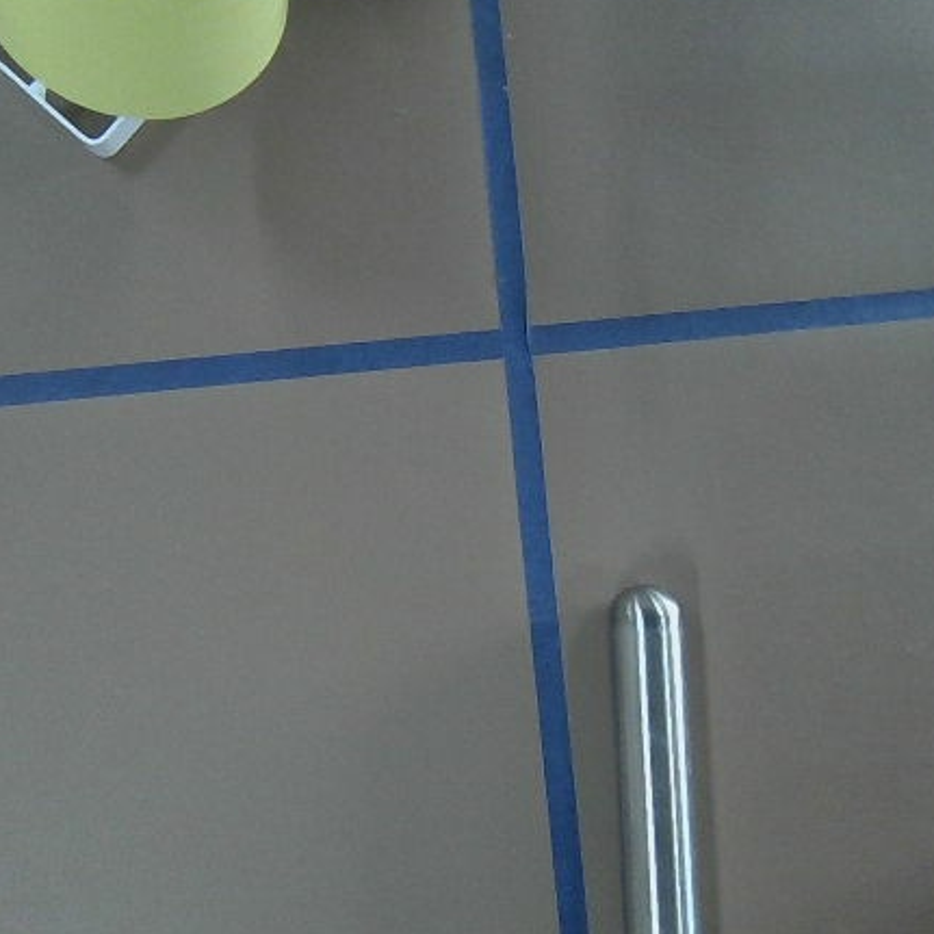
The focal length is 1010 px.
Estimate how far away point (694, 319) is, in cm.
33.6
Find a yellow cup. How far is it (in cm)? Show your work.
Pixel: (124, 42)
Opposite edges: (1, 43), (278, 43)
Span in pixels = 278 − 1 = 277 px
True span ≈ 6.4 cm
Distance = focal length × true span / span in pixels = 1010 × 6.4 / 277 = 23.3 cm
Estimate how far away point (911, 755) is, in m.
0.343
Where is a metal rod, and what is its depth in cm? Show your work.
Pixel: (651, 662)
Opposite edges: (621, 799), (690, 796)
Span in pixels = √((690 − 621)² + (799 − 796)²) = 69 px
True span ≈ 2.3 cm
Distance = focal length × true span / span in pixels = 1010 × 2.3 / 69 = 33.7 cm
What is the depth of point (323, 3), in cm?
32.6
